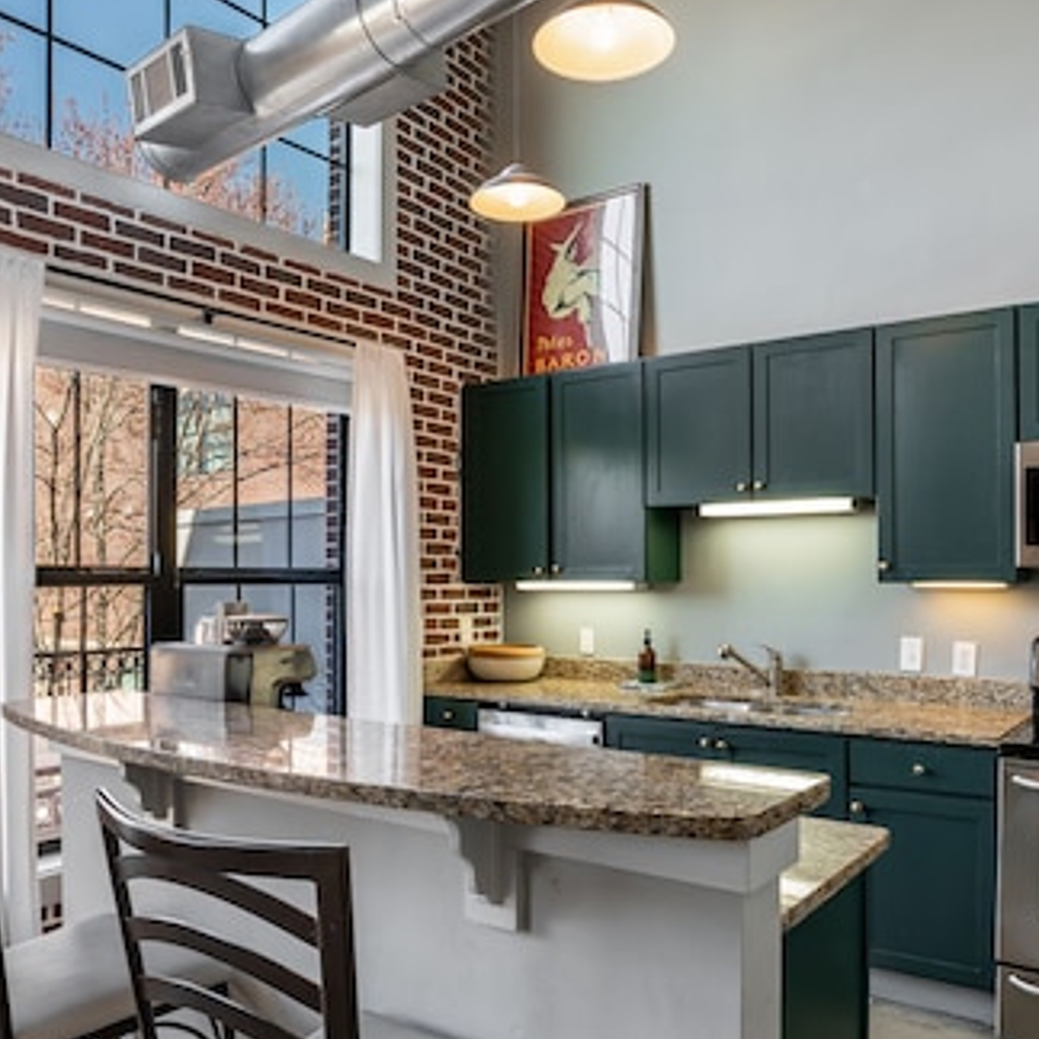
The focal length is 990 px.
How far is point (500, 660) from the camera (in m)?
4.559
